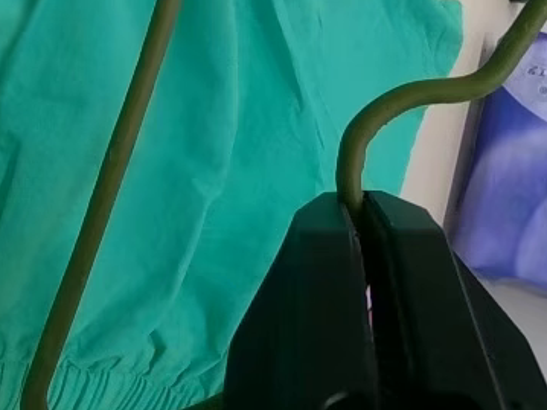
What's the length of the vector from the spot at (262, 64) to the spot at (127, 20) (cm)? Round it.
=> 8 cm
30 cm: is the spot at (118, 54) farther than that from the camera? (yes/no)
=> no
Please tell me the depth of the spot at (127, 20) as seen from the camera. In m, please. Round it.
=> 0.16 m
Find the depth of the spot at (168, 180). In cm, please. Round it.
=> 19 cm
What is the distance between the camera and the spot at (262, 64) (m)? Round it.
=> 0.23 m
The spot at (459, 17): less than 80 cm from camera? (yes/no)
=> yes
